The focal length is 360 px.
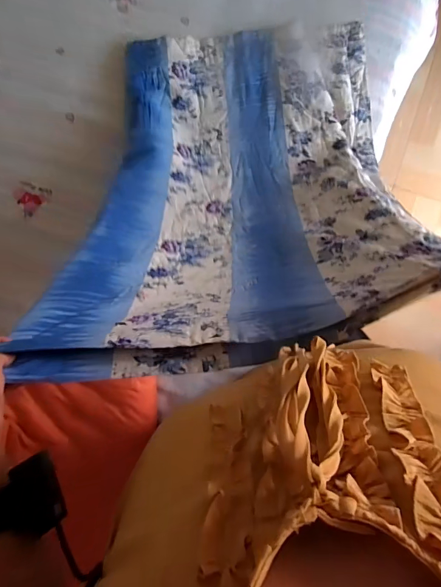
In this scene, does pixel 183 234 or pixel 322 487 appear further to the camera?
pixel 183 234

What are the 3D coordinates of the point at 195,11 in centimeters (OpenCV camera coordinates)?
(-6.9, -80.3, 94.0)

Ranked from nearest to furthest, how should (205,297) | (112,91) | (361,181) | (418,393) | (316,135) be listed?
(418,393), (205,297), (361,181), (316,135), (112,91)

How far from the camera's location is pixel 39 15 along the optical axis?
992 mm

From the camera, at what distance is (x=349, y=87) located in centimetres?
85.7

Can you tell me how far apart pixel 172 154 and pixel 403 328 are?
109.9cm

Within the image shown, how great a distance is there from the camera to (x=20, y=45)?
997mm

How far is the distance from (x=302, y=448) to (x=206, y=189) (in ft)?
2.437

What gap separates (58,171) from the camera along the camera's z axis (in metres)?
0.978

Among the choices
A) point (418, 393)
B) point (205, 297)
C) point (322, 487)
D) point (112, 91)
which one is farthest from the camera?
point (112, 91)

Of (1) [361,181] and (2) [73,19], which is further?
(2) [73,19]

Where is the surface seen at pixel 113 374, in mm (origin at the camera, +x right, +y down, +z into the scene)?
(-135, 100, 495)

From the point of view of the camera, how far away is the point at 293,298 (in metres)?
0.547

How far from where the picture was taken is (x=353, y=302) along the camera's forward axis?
447mm

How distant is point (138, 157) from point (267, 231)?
367 millimetres

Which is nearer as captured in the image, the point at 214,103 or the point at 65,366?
the point at 65,366

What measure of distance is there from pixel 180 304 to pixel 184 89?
0.659m

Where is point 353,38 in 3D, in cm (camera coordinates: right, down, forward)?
(36.1, -69.2, 86.1)

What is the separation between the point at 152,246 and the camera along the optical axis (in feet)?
2.331

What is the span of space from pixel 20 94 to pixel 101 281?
2.510 ft

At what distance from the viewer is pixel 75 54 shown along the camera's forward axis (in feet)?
3.196

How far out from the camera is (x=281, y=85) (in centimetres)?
88.0

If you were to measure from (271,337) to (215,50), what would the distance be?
87.0cm
